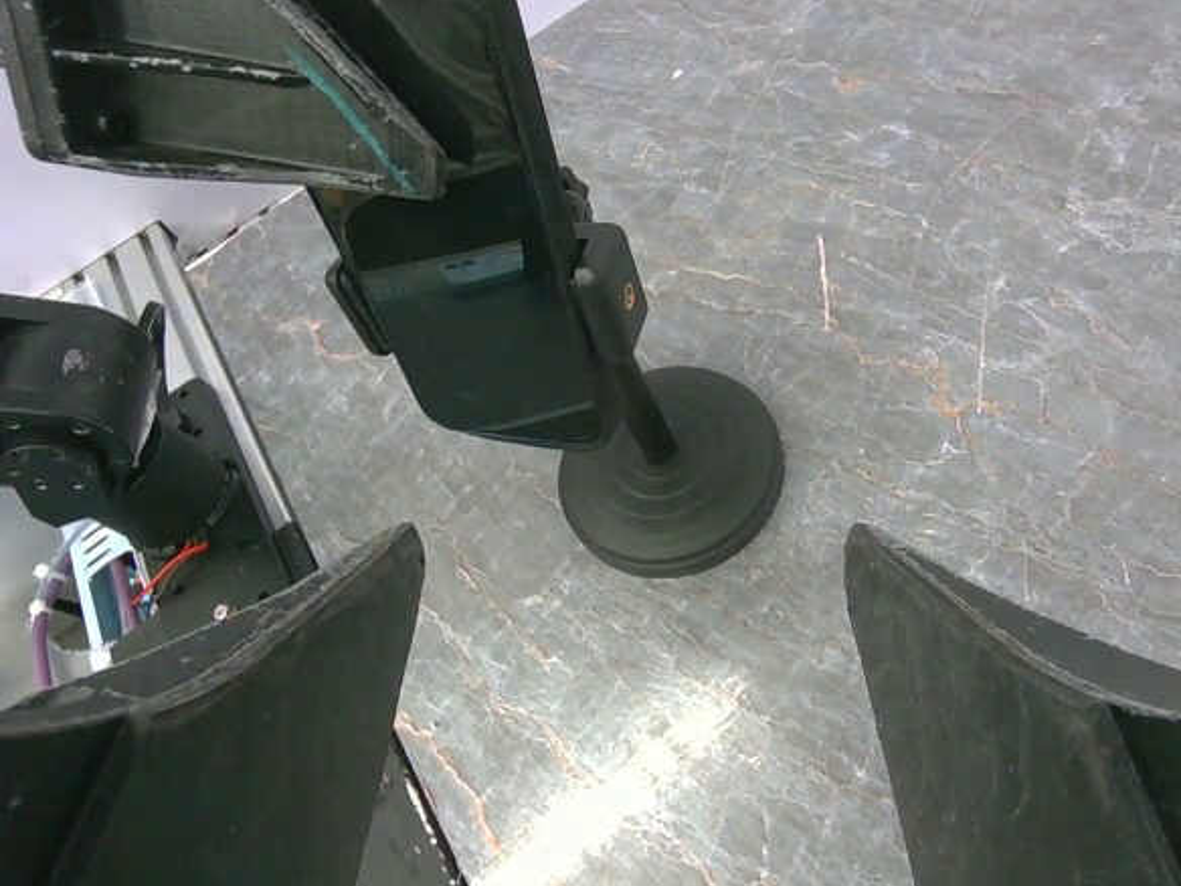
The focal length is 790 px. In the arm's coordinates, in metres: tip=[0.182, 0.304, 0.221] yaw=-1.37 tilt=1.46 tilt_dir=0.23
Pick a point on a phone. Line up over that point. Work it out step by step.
Phone: at (456, 280)
Spot straight below the gripper: (768, 767)
Error right in the picture ≈ -0.056 m
Error up in the picture ≈ 0.095 m
Picture right, in the arm's axes = (cos(yaw), sin(yaw)) = (cos(-1.37), sin(-1.37)) = (0.199, -0.980)
Picture up, in the arm's axes = (-sin(yaw), cos(yaw)) = (0.980, 0.199)
Move = error right × picture right + error up × picture up = -0.056 × (0.199, -0.980) + 0.095 × (0.980, 0.199) = (0.082, 0.074) m
New position = tip + move = (0.182, 0.304) + (0.082, 0.074) = (0.264, 0.378) m
Length of the move = √(0.082² + 0.074²) = 0.110 m
Lined up to begin with (within 0.02 m)? 0.110 ≥ 0.02, so no
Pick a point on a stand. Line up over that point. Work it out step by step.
Stand: at (680, 492)
Spot straight below the gripper: (768, 767)
Error right in the picture ≈ -0.028 m
Error up in the picture ≈ 0.118 m
Picture right, in the arm's axes = (cos(yaw), sin(yaw)) = (cos(-1.37), sin(-1.37)) = (0.199, -0.980)
Picture up, in the arm's axes = (-sin(yaw), cos(yaw)) = (0.980, 0.199)
Move = error right × picture right + error up × picture up = -0.028 × (0.199, -0.980) + 0.118 × (0.980, 0.199) = (0.110, 0.051) m
New position = tip + move = (0.182, 0.304) + (0.110, 0.051) = (0.292, 0.355) m
Length of the move = √(0.110² + 0.051²) = 0.121 m
Lined up to begin with (within 0.02 m)? 0.121 ≥ 0.02, so no
